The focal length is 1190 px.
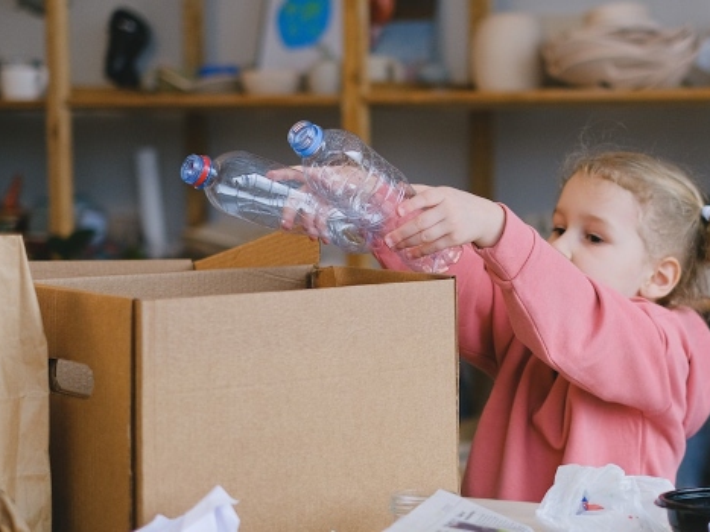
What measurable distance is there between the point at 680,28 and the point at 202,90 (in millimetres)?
1305

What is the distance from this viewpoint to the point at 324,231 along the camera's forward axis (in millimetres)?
1210

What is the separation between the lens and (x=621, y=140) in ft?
10.4

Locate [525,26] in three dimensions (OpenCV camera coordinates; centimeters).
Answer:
(41, -58, 288)

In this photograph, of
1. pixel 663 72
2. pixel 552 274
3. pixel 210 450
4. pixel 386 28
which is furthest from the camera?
pixel 386 28

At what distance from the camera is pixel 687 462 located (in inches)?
103

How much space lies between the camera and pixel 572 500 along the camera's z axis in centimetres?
96

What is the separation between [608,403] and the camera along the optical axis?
139cm

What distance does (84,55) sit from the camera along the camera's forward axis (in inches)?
158

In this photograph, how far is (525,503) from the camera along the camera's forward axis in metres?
1.07

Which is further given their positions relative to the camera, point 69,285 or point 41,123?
point 41,123

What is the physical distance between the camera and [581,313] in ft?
4.04

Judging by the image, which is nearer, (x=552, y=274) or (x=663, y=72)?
(x=552, y=274)

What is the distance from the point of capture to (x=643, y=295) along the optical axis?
155 centimetres

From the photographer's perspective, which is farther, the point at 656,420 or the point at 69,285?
the point at 656,420

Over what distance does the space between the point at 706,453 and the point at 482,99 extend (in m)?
0.99

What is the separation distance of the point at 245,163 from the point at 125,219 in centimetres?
265

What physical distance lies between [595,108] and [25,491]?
97.7 inches

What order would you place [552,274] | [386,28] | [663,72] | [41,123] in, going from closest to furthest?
[552,274] → [663,72] → [386,28] → [41,123]

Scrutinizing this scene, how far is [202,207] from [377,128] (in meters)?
0.64

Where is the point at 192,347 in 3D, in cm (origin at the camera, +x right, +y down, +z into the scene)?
(-12, 6, 87)

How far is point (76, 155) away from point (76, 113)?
15cm

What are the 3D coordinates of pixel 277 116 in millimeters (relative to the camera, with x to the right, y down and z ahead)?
(-237, -461, 3702)
